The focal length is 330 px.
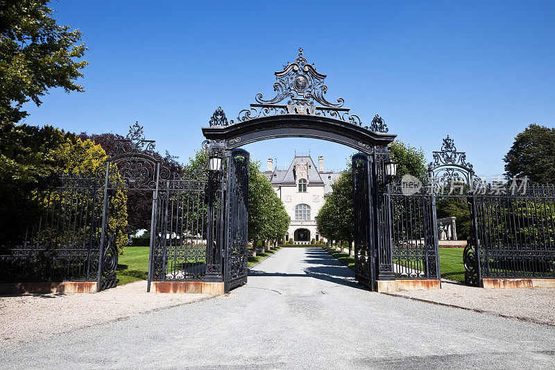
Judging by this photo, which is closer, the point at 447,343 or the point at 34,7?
the point at 447,343

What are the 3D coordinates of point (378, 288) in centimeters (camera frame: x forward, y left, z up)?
(888, -274, -281)

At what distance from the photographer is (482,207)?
972cm

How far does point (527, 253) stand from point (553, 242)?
1.67 metres

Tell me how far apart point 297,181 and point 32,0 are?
174 ft

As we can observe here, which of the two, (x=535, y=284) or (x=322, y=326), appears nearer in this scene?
(x=322, y=326)

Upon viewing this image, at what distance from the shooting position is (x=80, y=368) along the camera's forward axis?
3.55 meters

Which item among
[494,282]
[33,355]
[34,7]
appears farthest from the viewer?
[494,282]

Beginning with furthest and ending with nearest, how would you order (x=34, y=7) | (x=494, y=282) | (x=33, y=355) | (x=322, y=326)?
(x=494, y=282), (x=34, y=7), (x=322, y=326), (x=33, y=355)

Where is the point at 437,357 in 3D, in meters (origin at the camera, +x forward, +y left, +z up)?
(3.91, -1.92, -2.07)

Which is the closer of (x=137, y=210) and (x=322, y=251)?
(x=137, y=210)

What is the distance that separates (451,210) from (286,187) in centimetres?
2968

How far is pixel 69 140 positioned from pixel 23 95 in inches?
129

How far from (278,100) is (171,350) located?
283 inches

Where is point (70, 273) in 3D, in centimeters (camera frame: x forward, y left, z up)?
(927, 588, -252)

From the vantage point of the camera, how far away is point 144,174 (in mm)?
9211

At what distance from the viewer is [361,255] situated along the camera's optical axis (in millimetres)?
10031

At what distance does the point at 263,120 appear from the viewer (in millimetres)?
9312

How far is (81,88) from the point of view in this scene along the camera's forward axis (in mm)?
8312

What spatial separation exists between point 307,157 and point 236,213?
54.7m

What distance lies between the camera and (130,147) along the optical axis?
9352 millimetres

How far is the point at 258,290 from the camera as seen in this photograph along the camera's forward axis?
9.31 metres

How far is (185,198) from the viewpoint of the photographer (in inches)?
694
